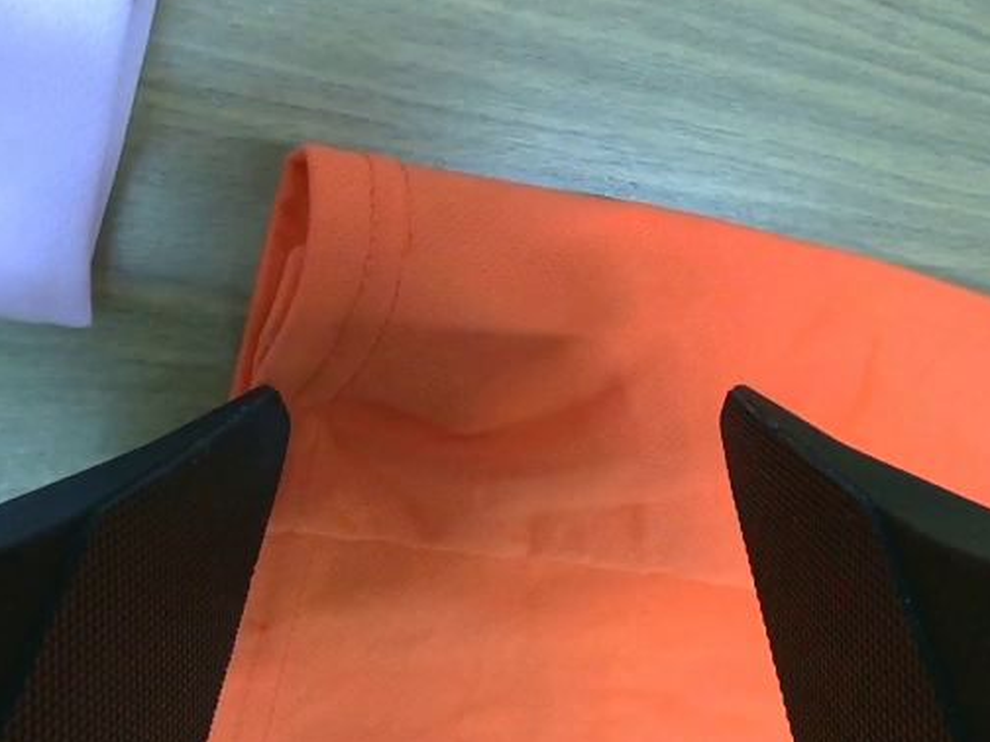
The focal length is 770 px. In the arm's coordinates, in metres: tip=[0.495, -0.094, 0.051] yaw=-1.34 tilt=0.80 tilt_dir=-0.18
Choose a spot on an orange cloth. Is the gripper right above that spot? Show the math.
Orange cloth: at (501, 576)
Spot straight below the gripper: (475, 385)
Offset right in the image ~ 0.008 m
Offset up in the image ~ -0.049 m
Image right, in the arm's axes = (cos(yaw), sin(yaw)) = (cos(-1.34), sin(-1.34)) = (0.229, -0.973)
Image up, in the arm's axes = (-sin(yaw), cos(yaw)) = (0.973, 0.229)
Move = offset right * image right + offset up * image up = 0.008 * (0.229, -0.973) + (-0.049) * (0.973, 0.229) = (-0.046, -0.019) m
Target = tip + move = (0.495, -0.094) + (-0.046, -0.019) = (0.449, -0.113) m
Length of the move = sqrt((-0.046)**2 + (-0.019)**2) = 0.050 m
Lined up (within 0.02 m)? 0.050 >= 0.02, so no
